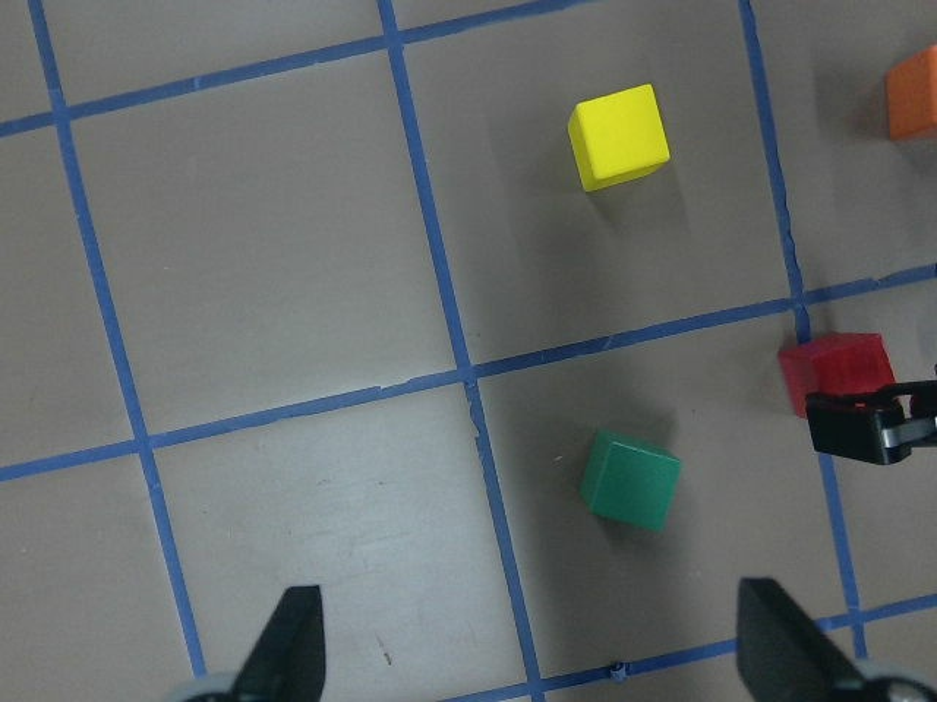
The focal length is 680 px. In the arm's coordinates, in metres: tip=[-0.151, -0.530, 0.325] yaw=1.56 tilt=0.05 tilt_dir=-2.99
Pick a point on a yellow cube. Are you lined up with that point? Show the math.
Yellow cube: at (617, 130)
Spot straight below the gripper: (494, 405)
Gap right in the picture ≈ 0.079 m
Gap up in the picture ≈ 0.181 m
Picture right, in the arm's axes = (cos(yaw), sin(yaw)) = (cos(1.56), sin(1.56)) = (0.011, 1.000)
Picture up, in the arm's axes = (-sin(yaw), cos(yaw)) = (-1.000, 0.011)
Move = gap right × picture right + gap up × picture up = 0.079 × (0.011, 1.000) + 0.181 × (-1.000, 0.011) = (-0.180, 0.081) m
Goal = tip + move = (-0.151, -0.530) + (-0.180, 0.081) = (-0.331, -0.449) m
Distance to move = √((-0.180)² + 0.081²) = 0.197 m
Lined up (within 0.02 m)? 0.197 ≥ 0.02, so no
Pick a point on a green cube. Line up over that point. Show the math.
Green cube: at (630, 483)
Spot straight below the gripper: (494, 405)
Gap right in the picture ≈ 0.086 m
Gap up in the picture ≈ -0.045 m
Picture right, in the arm's axes = (cos(yaw), sin(yaw)) = (cos(1.56), sin(1.56)) = (0.011, 1.000)
Picture up, in the arm's axes = (-sin(yaw), cos(yaw)) = (-1.000, 0.011)
Move = gap right × picture right + gap up × picture up = 0.086 × (0.011, 1.000) + (-0.045) × (-1.000, 0.011) = (0.046, 0.086) m
Goal = tip + move = (-0.151, -0.530) + (0.046, 0.086) = (-0.105, -0.444) m
Distance to move = √(0.046² + 0.086²) = 0.098 m
Lined up before the move (within 0.02 m)? 0.098 ≥ 0.02, so no
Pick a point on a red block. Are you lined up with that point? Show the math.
Red block: at (841, 364)
Spot straight below the gripper: (494, 405)
Gap right in the picture ≈ 0.223 m
Gap up in the picture ≈ 0.030 m
Picture right, in the arm's axes = (cos(yaw), sin(yaw)) = (cos(1.56), sin(1.56)) = (0.011, 1.000)
Picture up, in the arm's axes = (-sin(yaw), cos(yaw)) = (-1.000, 0.011)
Move = gap right × picture right + gap up × picture up = 0.223 × (0.011, 1.000) + 0.030 × (-1.000, 0.011) = (-0.028, 0.223) m
Goal = tip + move = (-0.151, -0.530) + (-0.028, 0.223) = (-0.179, -0.307) m
Distance to move = √((-0.028)² + 0.223²) = 0.225 m
Lined up (within 0.02 m)? 0.225 ≥ 0.02, so no
